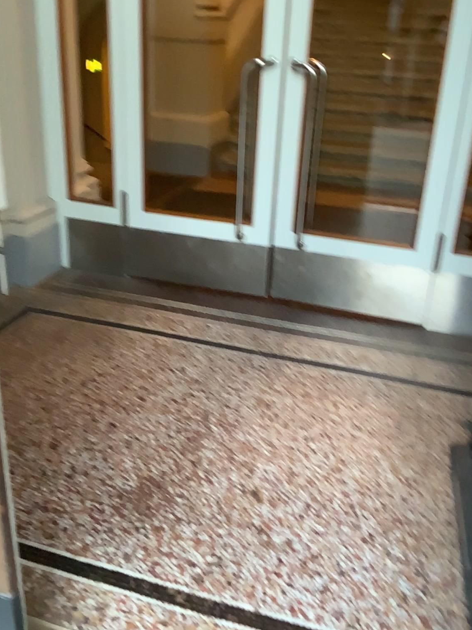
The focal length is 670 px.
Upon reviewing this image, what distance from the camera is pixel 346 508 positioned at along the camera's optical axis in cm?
221

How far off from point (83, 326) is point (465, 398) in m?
1.81

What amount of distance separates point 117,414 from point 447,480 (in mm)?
1249

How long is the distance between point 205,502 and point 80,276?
2.01 meters

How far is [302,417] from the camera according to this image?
106 inches

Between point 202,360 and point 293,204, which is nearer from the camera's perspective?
point 202,360

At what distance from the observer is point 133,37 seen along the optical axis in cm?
329

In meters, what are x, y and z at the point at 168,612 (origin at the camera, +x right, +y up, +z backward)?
(-0.18, -0.79, -1.82)

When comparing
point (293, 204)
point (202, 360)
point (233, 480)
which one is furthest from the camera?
point (293, 204)

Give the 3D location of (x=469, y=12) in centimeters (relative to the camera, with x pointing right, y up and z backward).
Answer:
(101, 131, -281)

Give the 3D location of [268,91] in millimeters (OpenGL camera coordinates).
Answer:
(159, 1101, -3225)

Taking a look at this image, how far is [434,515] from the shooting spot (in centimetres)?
219

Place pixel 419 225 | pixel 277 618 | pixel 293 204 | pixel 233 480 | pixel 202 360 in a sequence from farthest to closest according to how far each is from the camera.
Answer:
1. pixel 293 204
2. pixel 419 225
3. pixel 202 360
4. pixel 233 480
5. pixel 277 618

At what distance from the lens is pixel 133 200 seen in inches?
145

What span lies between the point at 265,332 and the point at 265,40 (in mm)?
1425

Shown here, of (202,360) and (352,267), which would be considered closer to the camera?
(202,360)

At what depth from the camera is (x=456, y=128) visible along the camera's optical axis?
9.86ft

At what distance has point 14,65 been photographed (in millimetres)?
3328

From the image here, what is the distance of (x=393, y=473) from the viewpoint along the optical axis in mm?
2374

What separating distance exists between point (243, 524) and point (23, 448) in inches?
33.6

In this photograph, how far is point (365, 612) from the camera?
1.85 metres

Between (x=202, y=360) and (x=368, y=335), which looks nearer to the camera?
(x=202, y=360)

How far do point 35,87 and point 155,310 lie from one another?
53.2 inches
